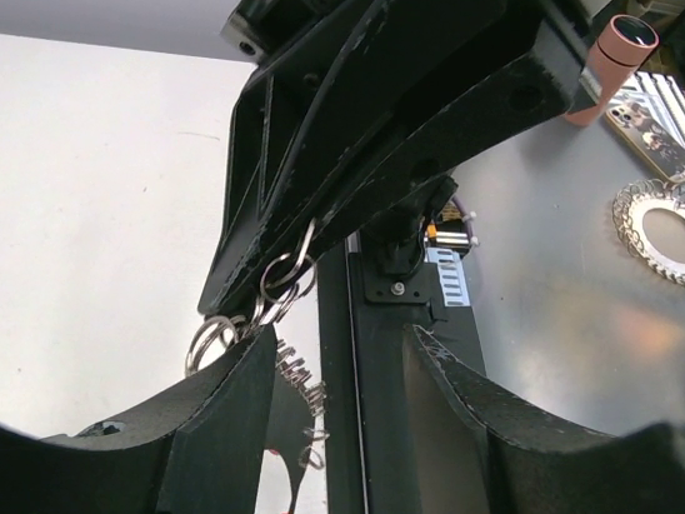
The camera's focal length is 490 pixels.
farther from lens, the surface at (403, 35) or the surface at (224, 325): surface at (224, 325)
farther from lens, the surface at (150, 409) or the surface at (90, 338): surface at (90, 338)
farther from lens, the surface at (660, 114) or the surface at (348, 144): surface at (660, 114)
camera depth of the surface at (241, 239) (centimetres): 15.6
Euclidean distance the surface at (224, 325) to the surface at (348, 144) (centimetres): 7.0
